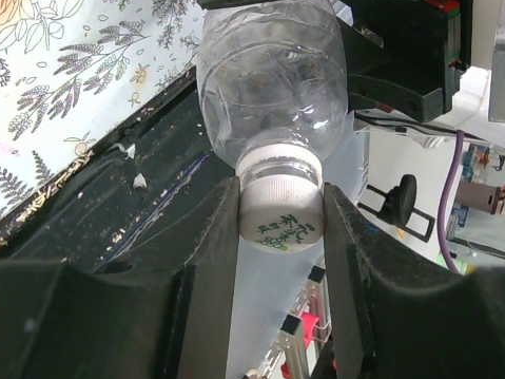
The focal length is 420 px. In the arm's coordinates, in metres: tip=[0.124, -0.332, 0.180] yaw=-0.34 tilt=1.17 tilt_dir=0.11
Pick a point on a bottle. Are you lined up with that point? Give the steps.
Bottle: at (271, 59)
Going straight down, the gripper lands at: (3, 117)
Gap right in the picture ≈ 0.034 m
Gap up in the picture ≈ 0.038 m
Picture right, in the arm's axes = (cos(yaw), sin(yaw)) = (cos(-0.34), sin(-0.34)) = (0.943, -0.333)
Picture up, in the arm's axes = (-sin(yaw), cos(yaw)) = (0.333, 0.943)
Move = gap right × picture right + gap up × picture up = 0.034 × (0.943, -0.333) + 0.038 × (0.333, 0.943) = (0.045, 0.025) m
Target = tip + move = (0.124, -0.332) + (0.045, 0.025) = (0.169, -0.307) m
Distance to move = √(0.045² + 0.025²) = 0.051 m
Lined up (within 0.02 m)? 0.051 ≥ 0.02, so no
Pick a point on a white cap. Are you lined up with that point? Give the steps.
White cap: at (280, 206)
Going straight down, the gripper lands at: (3, 117)
Gap right in the picture ≈ -0.016 m (measured in the arm's xy plane; from this camera angle, the point appears right of the landing spot)
Gap up in the picture ≈ 0.007 m (measured in the arm's xy plane; from this camera angle, the point appears below the landing spot)
Picture right, in the arm's axes = (cos(yaw), sin(yaw)) = (cos(-0.34), sin(-0.34)) = (0.943, -0.333)
Picture up, in the arm's axes = (-sin(yaw), cos(yaw)) = (0.333, 0.943)
Move = gap right × picture right + gap up × picture up = -0.016 × (0.943, -0.333) + 0.007 × (0.333, 0.943) = (-0.013, 0.012) m
Target = tip + move = (0.124, -0.332) + (-0.013, 0.012) = (0.111, -0.320) m
Distance to move = √((-0.013)² + 0.012²) = 0.018 m
Lined up (within 0.02 m)? 0.018 < 0.02, so yes
